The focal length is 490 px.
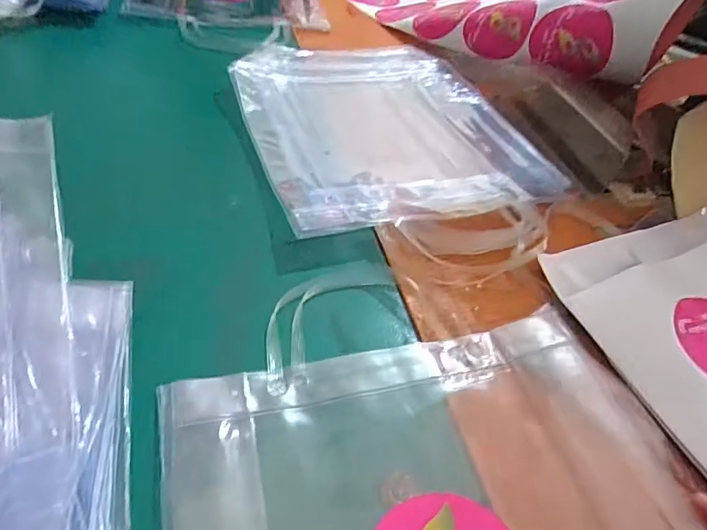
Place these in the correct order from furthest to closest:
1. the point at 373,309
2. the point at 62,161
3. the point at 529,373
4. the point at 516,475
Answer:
the point at 62,161, the point at 373,309, the point at 529,373, the point at 516,475

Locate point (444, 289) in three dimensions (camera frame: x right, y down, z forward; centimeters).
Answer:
(7.4, 2.0, 40.1)

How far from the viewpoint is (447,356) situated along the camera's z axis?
0.35 metres

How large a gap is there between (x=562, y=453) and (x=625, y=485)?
0.117 feet

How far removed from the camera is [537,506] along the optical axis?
0.936 feet

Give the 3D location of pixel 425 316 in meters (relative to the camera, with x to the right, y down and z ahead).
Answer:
(0.055, 0.039, 0.374)

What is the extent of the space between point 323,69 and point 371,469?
0.51 meters

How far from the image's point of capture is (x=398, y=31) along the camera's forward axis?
755 millimetres

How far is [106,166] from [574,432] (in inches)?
27.46

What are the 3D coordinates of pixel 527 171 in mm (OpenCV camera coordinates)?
(184, -99, 520)

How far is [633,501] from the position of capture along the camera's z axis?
278mm

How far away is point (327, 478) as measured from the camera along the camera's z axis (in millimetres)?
281

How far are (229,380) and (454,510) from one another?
0.15m

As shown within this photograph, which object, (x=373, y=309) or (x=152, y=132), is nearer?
(x=373, y=309)

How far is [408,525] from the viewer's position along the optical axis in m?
0.27

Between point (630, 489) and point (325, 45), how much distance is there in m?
0.63

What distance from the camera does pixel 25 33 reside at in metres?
0.60

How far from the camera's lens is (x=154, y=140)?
0.73m

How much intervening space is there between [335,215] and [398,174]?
0.12 metres

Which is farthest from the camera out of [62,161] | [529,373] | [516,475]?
[62,161]

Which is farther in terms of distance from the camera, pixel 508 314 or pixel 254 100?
pixel 254 100

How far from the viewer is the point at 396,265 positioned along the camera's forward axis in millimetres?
406

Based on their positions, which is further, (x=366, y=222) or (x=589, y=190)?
(x=589, y=190)
